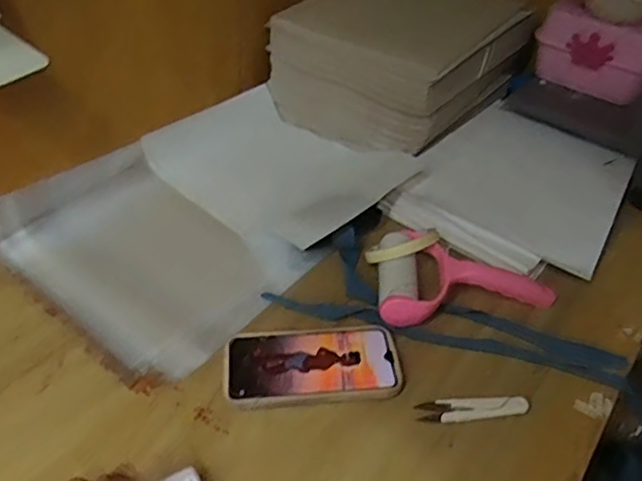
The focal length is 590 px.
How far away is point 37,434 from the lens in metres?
0.497

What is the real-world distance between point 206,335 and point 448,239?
29.4 centimetres

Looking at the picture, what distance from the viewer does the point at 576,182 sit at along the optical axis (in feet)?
2.600

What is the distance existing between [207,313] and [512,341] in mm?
311

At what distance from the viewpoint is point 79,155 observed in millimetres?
700

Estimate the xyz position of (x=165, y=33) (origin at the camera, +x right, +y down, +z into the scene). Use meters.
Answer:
(-0.191, -0.255, 0.738)

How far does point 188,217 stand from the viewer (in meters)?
0.719

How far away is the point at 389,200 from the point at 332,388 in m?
0.271

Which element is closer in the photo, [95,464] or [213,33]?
[95,464]

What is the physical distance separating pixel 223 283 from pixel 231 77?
0.321m

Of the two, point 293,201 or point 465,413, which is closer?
point 465,413

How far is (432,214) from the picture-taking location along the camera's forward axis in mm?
706

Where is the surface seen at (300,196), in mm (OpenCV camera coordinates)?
(-25, -52, 716)

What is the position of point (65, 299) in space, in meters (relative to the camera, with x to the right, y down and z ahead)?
(-0.258, 0.059, 0.610)

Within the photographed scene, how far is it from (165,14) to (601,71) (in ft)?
1.957

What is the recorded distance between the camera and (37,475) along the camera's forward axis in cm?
47.1

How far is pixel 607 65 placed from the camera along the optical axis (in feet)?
2.697

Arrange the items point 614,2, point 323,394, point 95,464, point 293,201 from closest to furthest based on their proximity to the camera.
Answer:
point 95,464
point 323,394
point 293,201
point 614,2

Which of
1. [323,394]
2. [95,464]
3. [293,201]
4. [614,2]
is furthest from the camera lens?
[614,2]

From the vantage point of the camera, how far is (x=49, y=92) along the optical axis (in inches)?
25.22

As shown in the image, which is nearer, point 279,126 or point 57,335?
point 57,335

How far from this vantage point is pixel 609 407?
547 mm

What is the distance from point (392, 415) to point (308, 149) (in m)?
0.394
